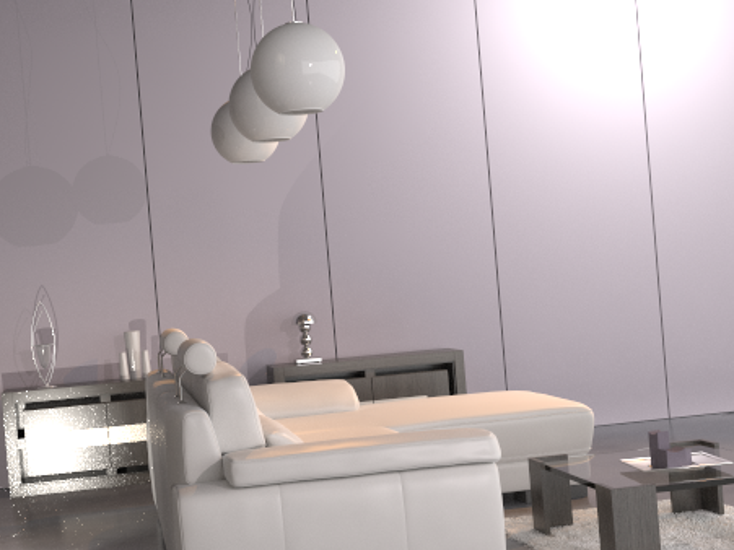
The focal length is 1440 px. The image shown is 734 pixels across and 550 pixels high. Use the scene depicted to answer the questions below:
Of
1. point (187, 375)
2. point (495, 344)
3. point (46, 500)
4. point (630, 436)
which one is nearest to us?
point (187, 375)

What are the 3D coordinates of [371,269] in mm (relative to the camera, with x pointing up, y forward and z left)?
(32, 8391, -29)

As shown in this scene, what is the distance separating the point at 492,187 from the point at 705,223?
4.44ft

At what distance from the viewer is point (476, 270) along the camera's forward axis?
27.9 ft

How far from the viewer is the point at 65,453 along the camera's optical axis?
7652 mm

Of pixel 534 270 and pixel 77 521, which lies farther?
pixel 534 270

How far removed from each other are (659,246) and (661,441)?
3937 millimetres

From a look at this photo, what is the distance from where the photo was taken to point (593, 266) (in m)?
8.63

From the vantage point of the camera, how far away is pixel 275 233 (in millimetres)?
8292

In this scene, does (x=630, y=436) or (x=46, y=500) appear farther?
(x=630, y=436)

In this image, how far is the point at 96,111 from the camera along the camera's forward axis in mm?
8128

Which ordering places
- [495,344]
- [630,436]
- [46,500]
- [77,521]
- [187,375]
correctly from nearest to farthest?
[187,375] → [77,521] → [46,500] → [630,436] → [495,344]

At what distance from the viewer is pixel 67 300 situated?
8.08 metres

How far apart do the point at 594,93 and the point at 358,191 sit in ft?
5.11

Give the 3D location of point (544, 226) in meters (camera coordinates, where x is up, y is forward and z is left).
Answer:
(0.28, 8.58, -1.06)

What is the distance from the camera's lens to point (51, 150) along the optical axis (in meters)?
8.08

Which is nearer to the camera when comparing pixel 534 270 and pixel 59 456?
pixel 59 456

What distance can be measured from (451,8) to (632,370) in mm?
2409

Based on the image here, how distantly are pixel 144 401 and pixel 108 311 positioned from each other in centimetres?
66

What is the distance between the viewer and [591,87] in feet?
28.4

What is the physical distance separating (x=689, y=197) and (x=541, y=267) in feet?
3.38

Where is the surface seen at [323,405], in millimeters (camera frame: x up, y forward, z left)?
(-593, 6513, 198)

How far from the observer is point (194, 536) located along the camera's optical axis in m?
3.99
